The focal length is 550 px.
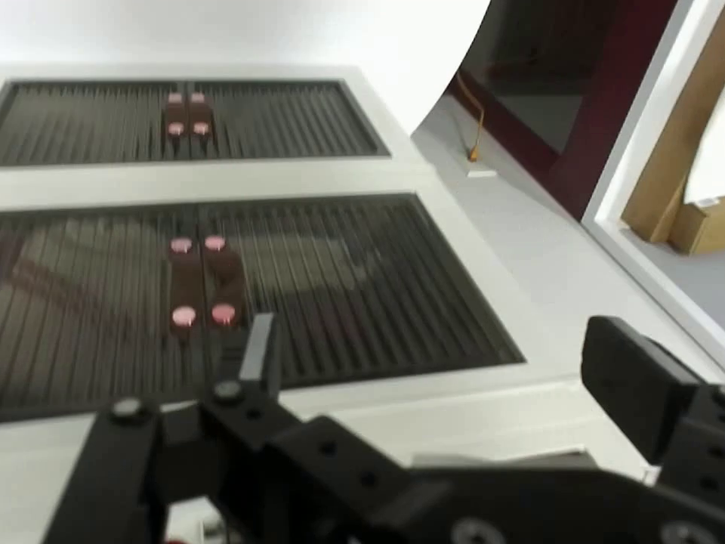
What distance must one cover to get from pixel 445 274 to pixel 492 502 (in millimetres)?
324

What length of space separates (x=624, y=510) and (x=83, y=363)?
295 mm

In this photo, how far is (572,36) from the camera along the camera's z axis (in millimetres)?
1537

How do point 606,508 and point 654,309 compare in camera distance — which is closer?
point 606,508

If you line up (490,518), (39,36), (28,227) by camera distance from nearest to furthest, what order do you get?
(490,518)
(28,227)
(39,36)

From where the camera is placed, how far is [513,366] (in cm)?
34.2

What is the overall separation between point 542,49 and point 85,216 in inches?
56.83

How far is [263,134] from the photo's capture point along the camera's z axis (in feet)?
1.779

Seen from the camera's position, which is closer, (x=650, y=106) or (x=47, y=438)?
(x=47, y=438)

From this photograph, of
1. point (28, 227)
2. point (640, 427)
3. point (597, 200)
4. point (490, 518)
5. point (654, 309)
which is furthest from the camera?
point (597, 200)

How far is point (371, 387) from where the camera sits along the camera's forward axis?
1.038ft

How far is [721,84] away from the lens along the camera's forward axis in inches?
32.07

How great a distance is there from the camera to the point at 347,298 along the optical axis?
1.232ft

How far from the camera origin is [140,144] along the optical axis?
49.8 cm

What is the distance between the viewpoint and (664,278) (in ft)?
2.854

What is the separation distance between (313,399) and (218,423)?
0.202 meters

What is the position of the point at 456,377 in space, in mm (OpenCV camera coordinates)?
(55, 62, 331)

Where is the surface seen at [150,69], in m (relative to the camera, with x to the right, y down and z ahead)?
(-0.246, -0.234, 0.629)

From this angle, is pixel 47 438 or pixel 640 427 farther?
pixel 47 438

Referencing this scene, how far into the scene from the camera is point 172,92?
0.590 metres

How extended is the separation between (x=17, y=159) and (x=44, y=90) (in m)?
0.149

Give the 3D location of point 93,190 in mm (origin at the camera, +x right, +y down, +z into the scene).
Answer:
(-212, -65, 424)

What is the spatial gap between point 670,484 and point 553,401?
247 mm
